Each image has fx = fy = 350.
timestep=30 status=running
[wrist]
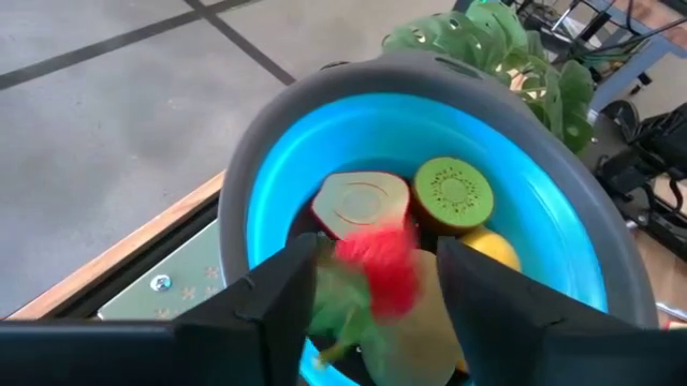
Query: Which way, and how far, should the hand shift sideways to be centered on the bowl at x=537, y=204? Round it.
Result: right by 11 centimetres
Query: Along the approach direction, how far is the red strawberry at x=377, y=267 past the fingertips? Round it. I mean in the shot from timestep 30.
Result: around 3 centimetres
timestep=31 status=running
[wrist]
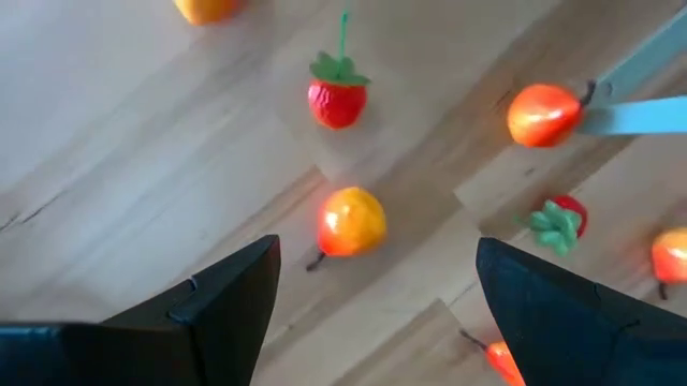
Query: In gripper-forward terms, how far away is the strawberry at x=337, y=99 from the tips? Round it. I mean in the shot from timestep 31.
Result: around 6 centimetres
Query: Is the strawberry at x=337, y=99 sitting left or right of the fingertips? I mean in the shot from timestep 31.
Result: left
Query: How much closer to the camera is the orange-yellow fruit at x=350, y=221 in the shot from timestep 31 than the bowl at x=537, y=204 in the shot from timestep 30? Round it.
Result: 6 centimetres
